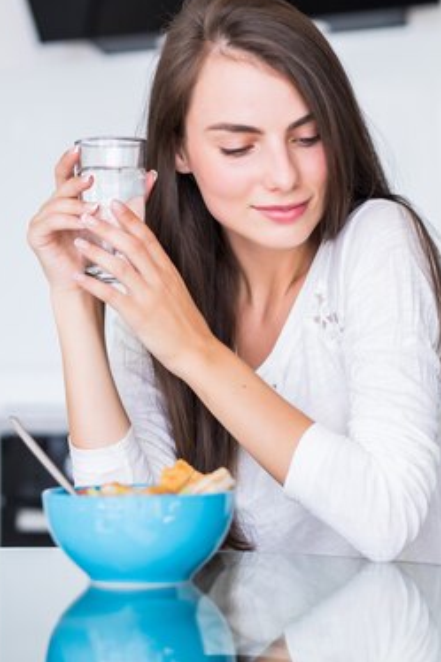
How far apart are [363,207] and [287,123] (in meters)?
0.15

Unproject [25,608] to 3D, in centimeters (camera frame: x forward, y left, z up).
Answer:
(112, 16, -23)

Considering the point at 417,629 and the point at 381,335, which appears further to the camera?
the point at 381,335

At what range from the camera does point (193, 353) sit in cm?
129

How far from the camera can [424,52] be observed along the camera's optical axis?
3.34 metres

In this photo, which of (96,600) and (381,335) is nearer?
(96,600)

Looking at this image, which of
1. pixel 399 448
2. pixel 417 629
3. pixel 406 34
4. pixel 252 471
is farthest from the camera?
pixel 406 34

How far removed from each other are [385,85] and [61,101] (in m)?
0.91

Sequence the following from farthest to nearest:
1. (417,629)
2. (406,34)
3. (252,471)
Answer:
(406,34), (252,471), (417,629)

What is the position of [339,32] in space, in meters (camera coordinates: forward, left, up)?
(3.41, -0.30, 0.76)

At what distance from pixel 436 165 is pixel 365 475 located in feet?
7.15

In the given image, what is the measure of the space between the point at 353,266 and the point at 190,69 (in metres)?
0.30

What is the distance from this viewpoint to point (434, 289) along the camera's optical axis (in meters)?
1.48

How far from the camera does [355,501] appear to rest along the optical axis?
48.8 inches

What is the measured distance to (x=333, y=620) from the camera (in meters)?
1.03

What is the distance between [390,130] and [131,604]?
2.44 m

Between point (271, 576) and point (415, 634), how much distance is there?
25 centimetres

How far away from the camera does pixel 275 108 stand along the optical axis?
4.80 feet

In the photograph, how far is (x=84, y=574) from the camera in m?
1.26

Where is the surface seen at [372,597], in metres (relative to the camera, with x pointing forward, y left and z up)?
(1.12, -0.13, -0.22)

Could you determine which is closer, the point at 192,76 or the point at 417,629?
the point at 417,629

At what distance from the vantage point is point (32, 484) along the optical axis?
124 inches

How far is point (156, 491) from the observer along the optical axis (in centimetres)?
112
